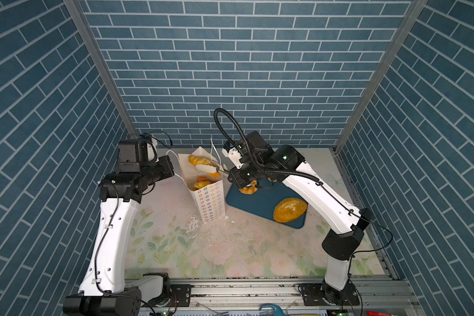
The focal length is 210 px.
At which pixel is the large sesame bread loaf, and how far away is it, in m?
(288, 209), 0.921 m
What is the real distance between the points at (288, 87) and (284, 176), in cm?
65.5
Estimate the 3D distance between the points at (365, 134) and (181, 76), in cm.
94.1
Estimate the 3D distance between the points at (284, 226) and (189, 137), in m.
0.730
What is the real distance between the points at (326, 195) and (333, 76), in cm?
72.2
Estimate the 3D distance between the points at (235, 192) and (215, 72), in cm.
57.4
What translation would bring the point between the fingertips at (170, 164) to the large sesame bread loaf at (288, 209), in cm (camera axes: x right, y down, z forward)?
46.8, 20.1, 19.9
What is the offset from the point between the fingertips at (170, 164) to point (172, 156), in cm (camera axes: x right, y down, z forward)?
-0.5, -2.9, 3.7
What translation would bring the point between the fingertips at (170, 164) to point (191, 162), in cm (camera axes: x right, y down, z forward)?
5.6, -0.8, 8.9
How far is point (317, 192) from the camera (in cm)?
47.1
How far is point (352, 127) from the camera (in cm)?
113.9
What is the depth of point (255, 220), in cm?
95.1
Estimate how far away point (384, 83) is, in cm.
91.3
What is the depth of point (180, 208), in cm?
99.6
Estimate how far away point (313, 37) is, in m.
0.821
